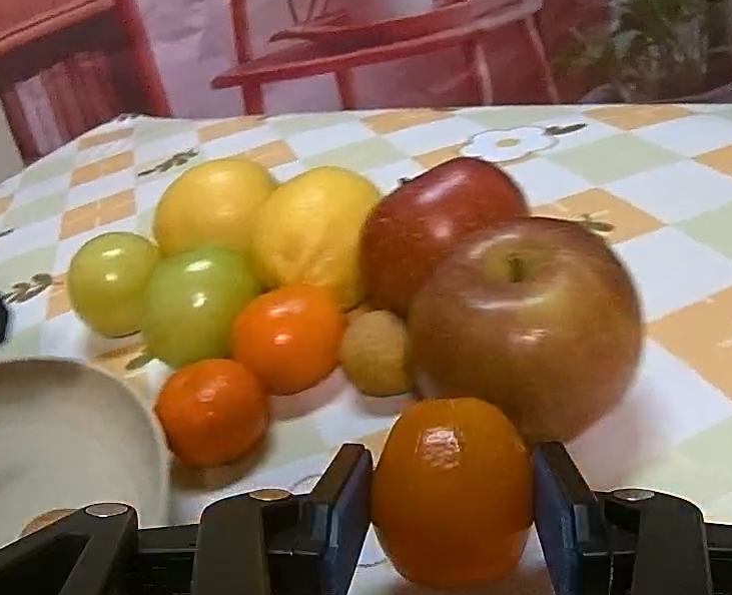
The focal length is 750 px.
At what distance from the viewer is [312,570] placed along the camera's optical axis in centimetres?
9.8

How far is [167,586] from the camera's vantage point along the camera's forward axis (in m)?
0.092

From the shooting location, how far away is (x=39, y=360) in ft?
0.868

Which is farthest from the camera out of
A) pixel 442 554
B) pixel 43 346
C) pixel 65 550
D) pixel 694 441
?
pixel 43 346

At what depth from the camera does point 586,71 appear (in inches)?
40.67

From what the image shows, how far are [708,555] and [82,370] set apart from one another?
0.225 metres

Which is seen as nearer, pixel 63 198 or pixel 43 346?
pixel 43 346

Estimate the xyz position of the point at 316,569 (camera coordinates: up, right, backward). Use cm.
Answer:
(-3.7, -0.7, -9.8)

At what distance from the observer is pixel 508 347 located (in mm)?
174

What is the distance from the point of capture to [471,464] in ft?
0.444

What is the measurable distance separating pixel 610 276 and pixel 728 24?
1.088 metres

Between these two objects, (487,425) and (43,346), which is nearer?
(487,425)

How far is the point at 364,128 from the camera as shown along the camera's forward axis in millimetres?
500

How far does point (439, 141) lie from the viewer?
44.8 cm

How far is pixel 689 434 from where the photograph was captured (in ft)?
0.637

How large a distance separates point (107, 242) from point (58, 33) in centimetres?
65.9

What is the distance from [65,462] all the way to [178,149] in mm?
363

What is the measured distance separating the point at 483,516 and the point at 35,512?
0.165 metres

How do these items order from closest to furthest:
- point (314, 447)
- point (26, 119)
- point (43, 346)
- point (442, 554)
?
1. point (442, 554)
2. point (314, 447)
3. point (43, 346)
4. point (26, 119)

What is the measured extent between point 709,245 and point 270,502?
0.762 feet

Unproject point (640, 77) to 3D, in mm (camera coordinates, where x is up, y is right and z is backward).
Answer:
(338, 414, -1056)

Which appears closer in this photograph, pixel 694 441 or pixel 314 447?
pixel 694 441

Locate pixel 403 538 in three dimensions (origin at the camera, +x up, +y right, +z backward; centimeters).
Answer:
(-4.5, 0.6, -13.6)
